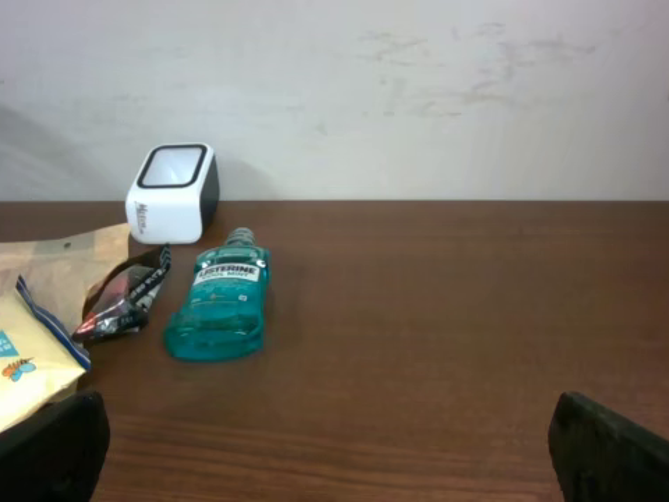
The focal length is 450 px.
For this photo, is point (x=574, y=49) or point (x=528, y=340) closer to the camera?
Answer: point (x=528, y=340)
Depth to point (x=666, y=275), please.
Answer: roughly 17.3 inches
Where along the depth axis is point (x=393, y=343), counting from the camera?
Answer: roughly 14.5 inches
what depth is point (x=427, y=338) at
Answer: roughly 14.7 inches
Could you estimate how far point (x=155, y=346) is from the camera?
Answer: roughly 14.9 inches
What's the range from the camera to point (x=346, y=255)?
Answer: roughly 19.6 inches
